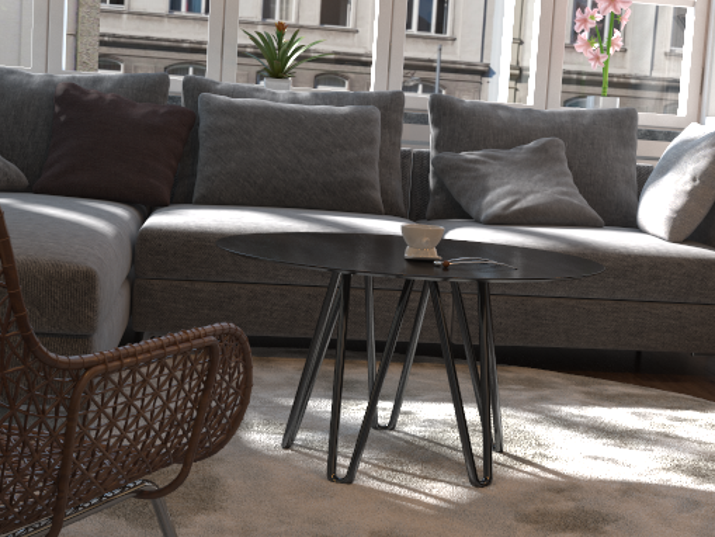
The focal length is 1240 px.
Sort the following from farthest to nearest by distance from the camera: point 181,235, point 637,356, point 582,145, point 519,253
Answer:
point 582,145 > point 637,356 > point 181,235 > point 519,253

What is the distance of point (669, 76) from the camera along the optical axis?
173ft

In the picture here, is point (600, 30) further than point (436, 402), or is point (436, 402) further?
point (600, 30)

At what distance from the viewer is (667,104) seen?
5288 cm

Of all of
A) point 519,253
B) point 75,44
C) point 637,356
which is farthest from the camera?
point 75,44

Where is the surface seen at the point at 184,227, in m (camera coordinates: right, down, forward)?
(-0.51, -0.12, 3.71)

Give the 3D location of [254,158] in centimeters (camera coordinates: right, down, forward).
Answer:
(-35, -38, 432)

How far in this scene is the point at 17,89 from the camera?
442cm

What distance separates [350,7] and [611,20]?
179 ft

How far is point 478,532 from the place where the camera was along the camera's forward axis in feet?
7.49

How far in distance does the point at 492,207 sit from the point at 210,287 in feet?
3.54

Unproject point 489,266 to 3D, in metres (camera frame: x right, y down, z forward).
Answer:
(0.27, 0.00, 2.54)

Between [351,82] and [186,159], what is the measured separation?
54.8 m

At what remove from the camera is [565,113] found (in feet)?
15.5

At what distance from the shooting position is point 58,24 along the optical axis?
16.5 ft

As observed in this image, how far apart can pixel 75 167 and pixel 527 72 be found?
170 ft

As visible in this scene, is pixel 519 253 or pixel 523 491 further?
pixel 519 253

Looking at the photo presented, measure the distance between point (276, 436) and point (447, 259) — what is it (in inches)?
24.4

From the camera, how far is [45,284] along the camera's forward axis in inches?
105

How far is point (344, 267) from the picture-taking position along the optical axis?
7.71ft

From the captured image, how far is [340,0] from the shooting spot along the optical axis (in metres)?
58.5

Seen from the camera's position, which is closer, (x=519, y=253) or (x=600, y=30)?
(x=519, y=253)

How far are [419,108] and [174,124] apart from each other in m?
1.25
